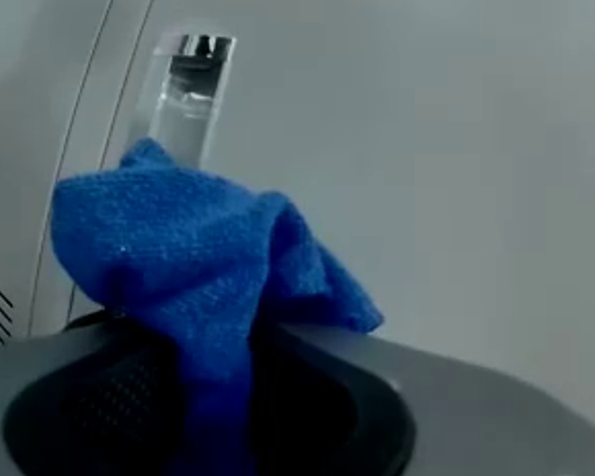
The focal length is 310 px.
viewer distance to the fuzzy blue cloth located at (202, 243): 7.5 cm.
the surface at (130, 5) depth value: 11.2 cm.
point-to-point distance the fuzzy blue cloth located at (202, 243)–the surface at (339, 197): 5.0 cm.
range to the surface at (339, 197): 10.5 cm.
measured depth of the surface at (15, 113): 13.5 cm.
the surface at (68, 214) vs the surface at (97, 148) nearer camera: The surface at (68, 214).
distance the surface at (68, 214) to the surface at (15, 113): 15.3 cm.
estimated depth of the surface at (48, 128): 12.9 cm.
